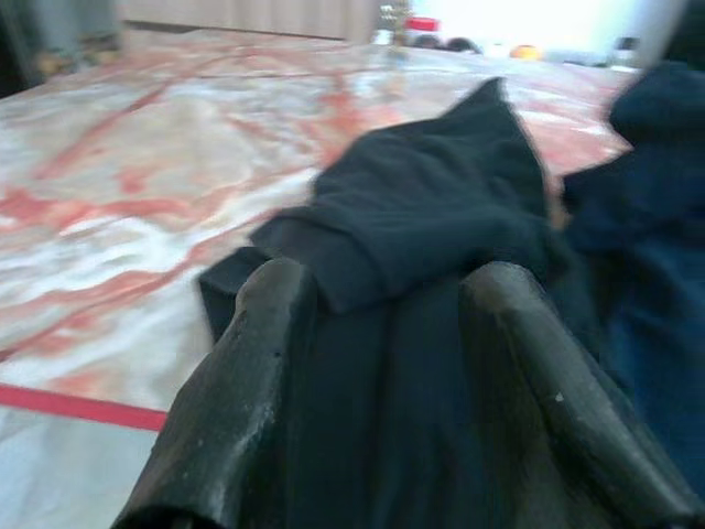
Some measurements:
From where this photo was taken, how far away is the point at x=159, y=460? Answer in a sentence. I'd say 57 mm.
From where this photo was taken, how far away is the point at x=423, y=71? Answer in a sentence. I'd say 659 mm.
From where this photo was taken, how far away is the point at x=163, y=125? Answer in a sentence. I'd say 421 mm.
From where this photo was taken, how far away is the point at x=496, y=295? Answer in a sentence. I'd say 82 mm.
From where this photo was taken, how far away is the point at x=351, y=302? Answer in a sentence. I'd say 178 mm.
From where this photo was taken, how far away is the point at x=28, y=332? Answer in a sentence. I'd say 203 mm.
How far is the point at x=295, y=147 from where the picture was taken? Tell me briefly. 383 mm, roughly.
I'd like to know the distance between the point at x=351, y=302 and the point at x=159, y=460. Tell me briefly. About 124 mm.
